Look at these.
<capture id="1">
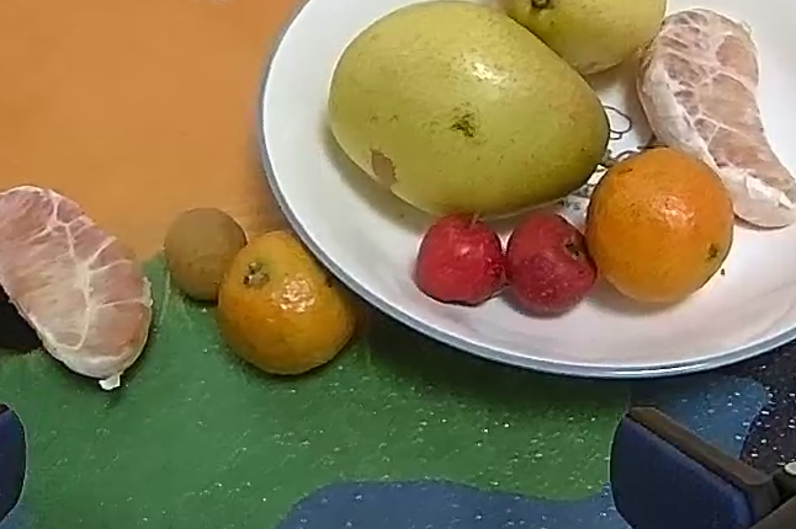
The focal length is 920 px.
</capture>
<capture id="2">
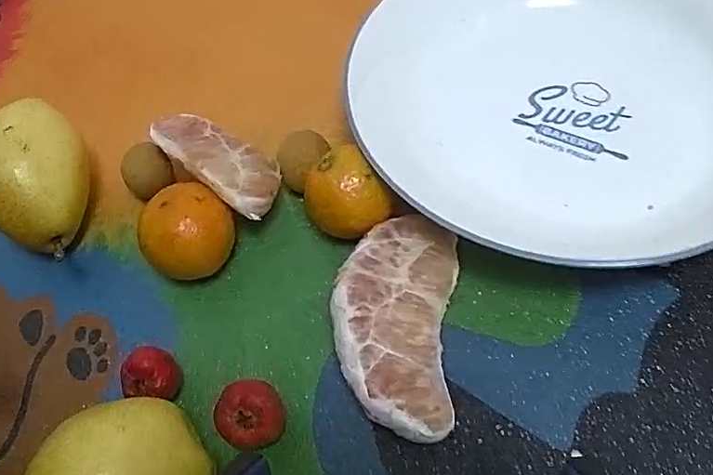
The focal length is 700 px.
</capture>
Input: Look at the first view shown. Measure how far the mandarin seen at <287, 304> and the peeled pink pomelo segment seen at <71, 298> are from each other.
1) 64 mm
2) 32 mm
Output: 1) 64 mm
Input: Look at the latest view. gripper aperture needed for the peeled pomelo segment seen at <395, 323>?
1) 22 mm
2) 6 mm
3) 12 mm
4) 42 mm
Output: 4) 42 mm
